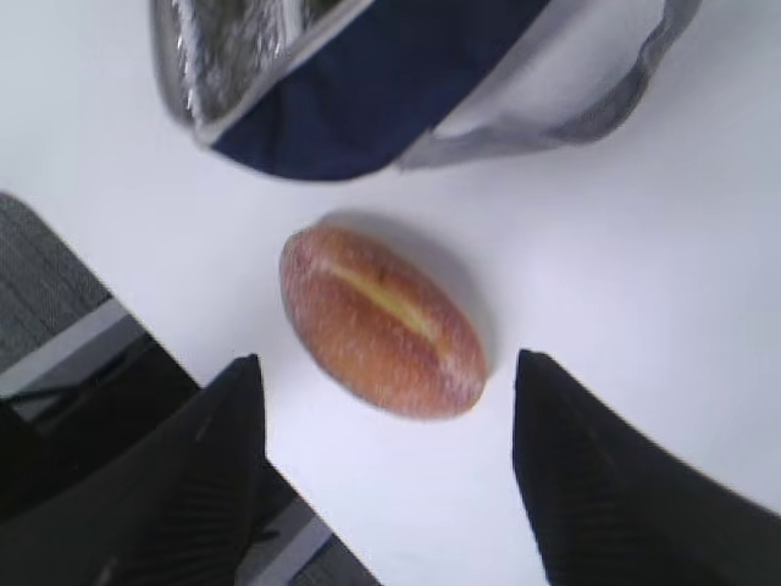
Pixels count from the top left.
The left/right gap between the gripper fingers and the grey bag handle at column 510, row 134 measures 6.4 centimetres to the right.
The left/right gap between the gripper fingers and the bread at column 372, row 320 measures 0.4 centimetres to the left.
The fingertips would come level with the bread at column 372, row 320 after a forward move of 12.7 centimetres.
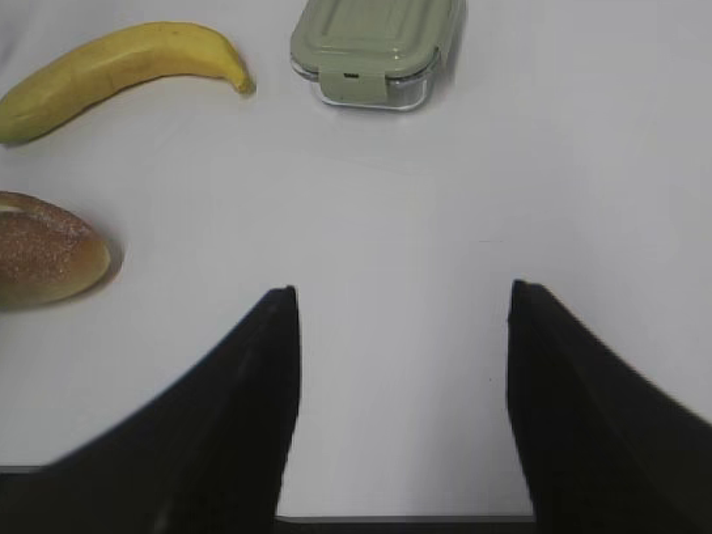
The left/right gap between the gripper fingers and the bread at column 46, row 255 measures 19.7 centimetres to the left.
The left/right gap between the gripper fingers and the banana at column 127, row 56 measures 19.8 centimetres to the left.
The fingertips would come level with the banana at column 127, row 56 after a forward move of 38.9 centimetres.
